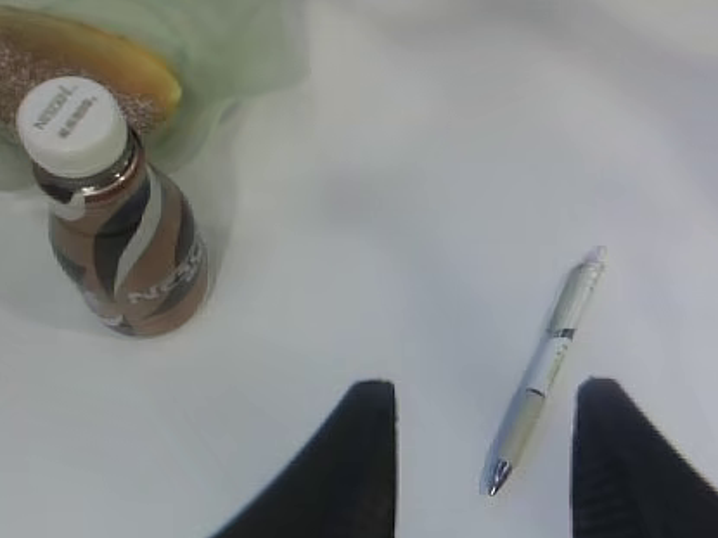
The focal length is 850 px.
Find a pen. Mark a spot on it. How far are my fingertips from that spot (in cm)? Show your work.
Where the fingertips would meet: pixel (487, 441), depth ≈ 12.0 cm
Pen: pixel (583, 279), depth ≈ 46.5 cm
Forward = object depth − fingertip depth = 46.5 − 12.0 = 34.5 cm
Right of the fingertips ≈ 5.9 cm
Down from the fingertips ≈ 0.2 cm
Straight-line distance = √(forward² + right² + down²) = √(34.5² + 5.9² + 0.2²) = 35.0 cm
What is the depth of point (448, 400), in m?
0.43
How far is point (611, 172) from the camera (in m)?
0.51
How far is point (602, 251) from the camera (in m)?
0.48
